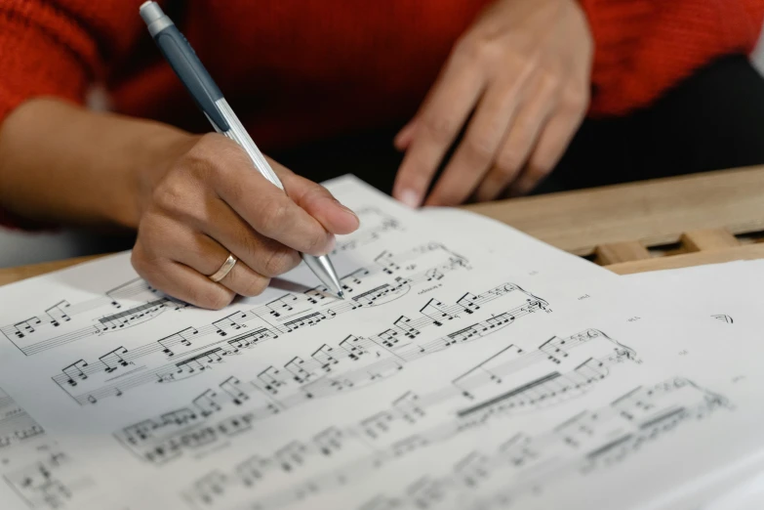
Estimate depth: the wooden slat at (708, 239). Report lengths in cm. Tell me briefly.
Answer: It's 52.7 centimeters away.
